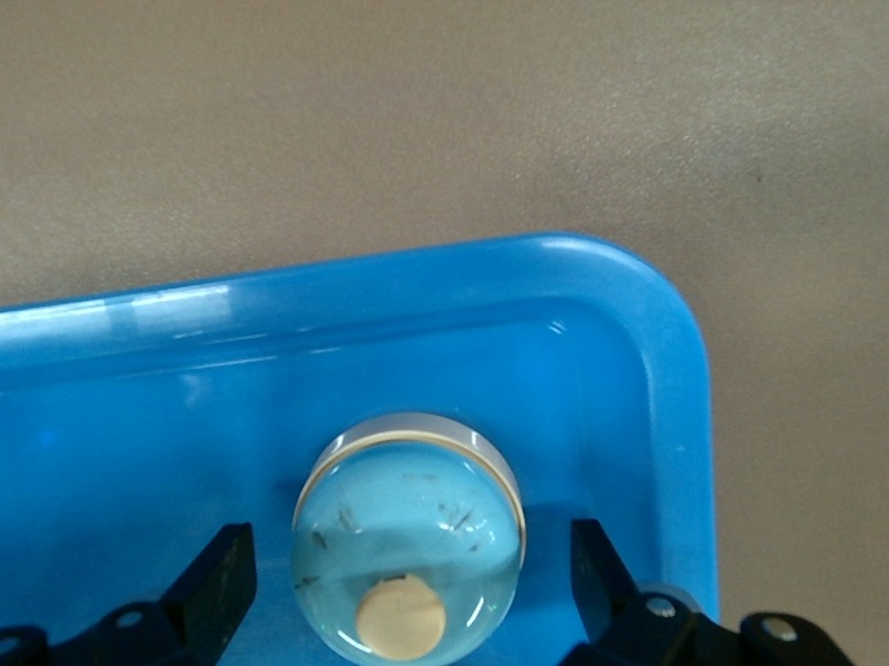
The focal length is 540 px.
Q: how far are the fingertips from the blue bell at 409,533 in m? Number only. 0.043
